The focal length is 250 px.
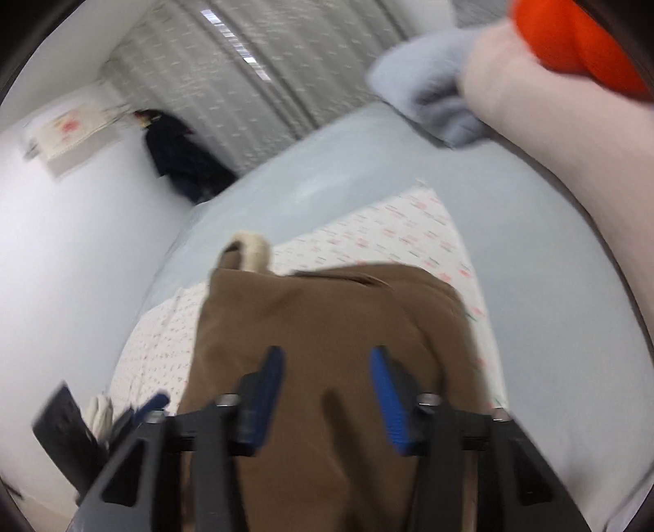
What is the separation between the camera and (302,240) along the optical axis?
1.632 feet

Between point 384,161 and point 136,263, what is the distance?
192.1cm

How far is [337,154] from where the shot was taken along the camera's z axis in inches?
28.35

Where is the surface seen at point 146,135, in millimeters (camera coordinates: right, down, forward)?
(-1734, -1422, 1630)

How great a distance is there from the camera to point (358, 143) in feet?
2.291

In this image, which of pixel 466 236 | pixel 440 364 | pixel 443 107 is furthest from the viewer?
pixel 443 107

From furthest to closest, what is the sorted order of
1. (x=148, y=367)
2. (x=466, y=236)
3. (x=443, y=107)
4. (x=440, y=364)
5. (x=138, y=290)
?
(x=138, y=290) > (x=148, y=367) > (x=443, y=107) > (x=466, y=236) > (x=440, y=364)

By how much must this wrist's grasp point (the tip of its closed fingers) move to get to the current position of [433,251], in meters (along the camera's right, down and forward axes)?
(0.135, -0.079, 0.175)

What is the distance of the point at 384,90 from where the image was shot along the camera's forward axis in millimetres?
576

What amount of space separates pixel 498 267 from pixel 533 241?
0.206 ft

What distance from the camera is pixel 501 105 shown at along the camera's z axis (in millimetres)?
249

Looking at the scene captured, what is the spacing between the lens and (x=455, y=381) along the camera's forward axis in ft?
0.520

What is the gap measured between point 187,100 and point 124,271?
64.19 inches

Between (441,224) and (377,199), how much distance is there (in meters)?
0.161

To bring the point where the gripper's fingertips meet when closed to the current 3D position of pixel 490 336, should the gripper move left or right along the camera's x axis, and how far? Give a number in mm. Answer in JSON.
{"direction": "right", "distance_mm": 155}

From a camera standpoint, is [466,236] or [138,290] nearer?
[466,236]

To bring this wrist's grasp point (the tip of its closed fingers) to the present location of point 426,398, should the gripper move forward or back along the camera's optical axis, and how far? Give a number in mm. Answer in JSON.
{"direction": "back", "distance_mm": 51}

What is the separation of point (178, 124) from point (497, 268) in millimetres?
2653

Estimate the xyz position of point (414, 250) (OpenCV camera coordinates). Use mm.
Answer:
(115, -45, 323)

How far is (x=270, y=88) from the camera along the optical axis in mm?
1641

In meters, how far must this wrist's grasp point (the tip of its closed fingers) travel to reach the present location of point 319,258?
0.313

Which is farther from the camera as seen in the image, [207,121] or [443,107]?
[207,121]

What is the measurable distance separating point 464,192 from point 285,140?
7.099 ft

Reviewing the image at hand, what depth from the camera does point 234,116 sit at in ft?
5.911

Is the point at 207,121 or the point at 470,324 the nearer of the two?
the point at 470,324

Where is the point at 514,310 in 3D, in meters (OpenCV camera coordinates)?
(0.186, 0.026, 0.202)

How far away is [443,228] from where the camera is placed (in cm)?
31.7
